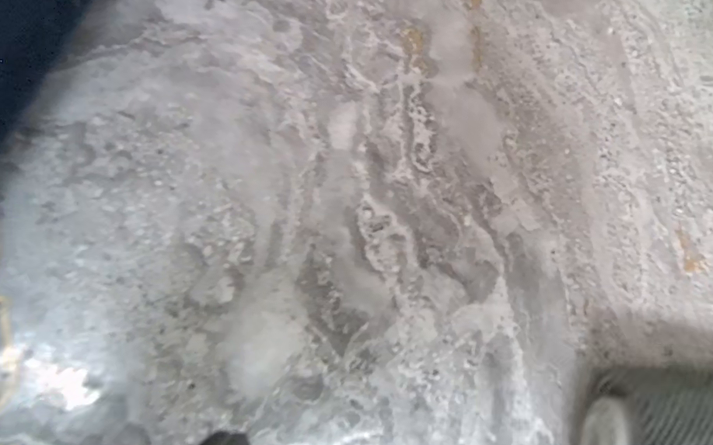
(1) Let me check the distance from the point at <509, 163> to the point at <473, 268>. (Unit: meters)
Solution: about 0.026 meters
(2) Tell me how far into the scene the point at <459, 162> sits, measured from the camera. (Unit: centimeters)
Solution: about 12.8 centimeters
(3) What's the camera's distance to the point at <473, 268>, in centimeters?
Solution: about 13.1 centimeters
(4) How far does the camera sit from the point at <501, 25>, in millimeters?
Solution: about 124 millimeters
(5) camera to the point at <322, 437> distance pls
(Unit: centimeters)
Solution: about 13.3 centimeters
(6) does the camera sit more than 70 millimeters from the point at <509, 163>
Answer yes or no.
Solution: yes
